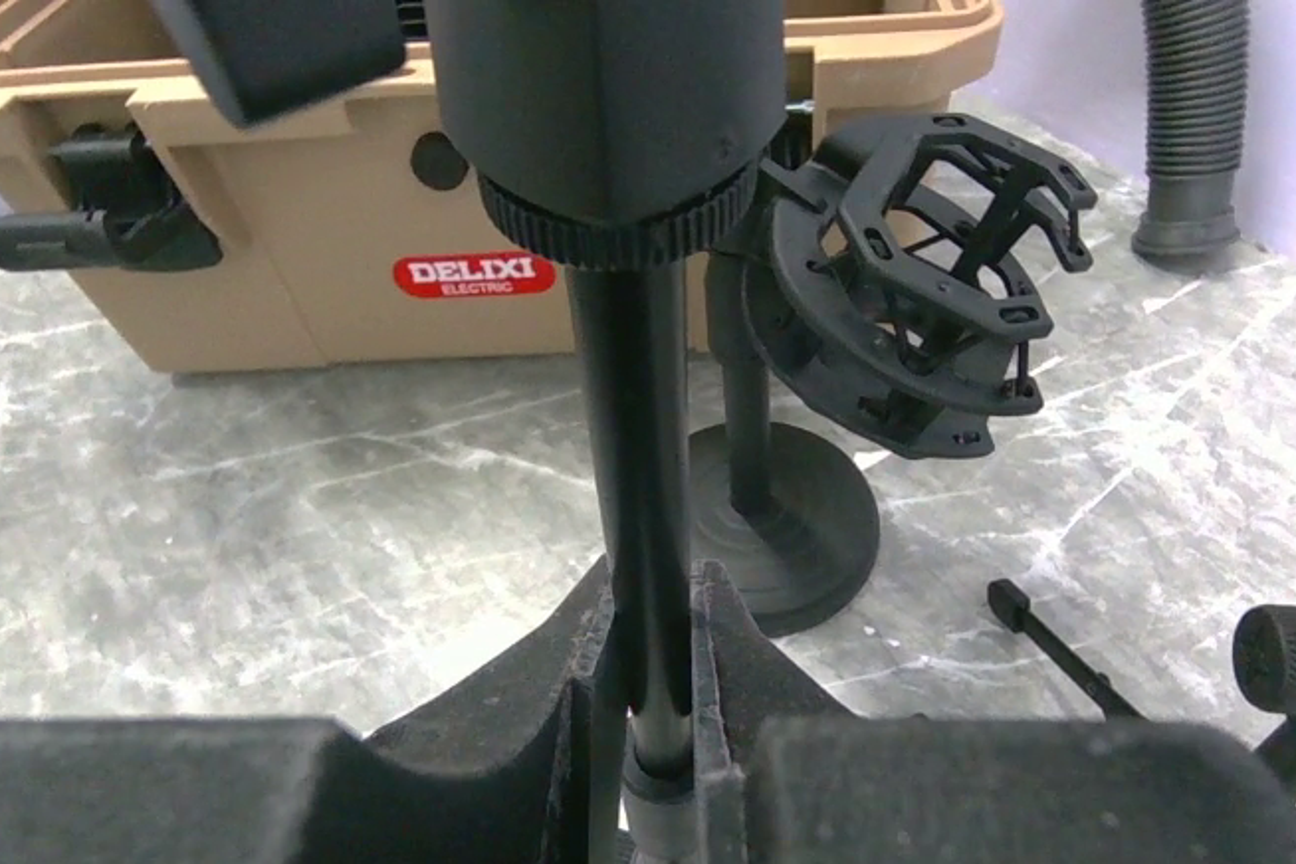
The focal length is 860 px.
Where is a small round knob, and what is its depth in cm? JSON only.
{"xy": [1277, 633], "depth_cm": 17.0}
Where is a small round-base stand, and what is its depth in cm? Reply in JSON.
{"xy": [781, 494], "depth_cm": 37.1}
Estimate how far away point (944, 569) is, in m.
0.37
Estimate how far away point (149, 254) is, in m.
0.33
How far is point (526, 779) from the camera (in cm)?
6.3
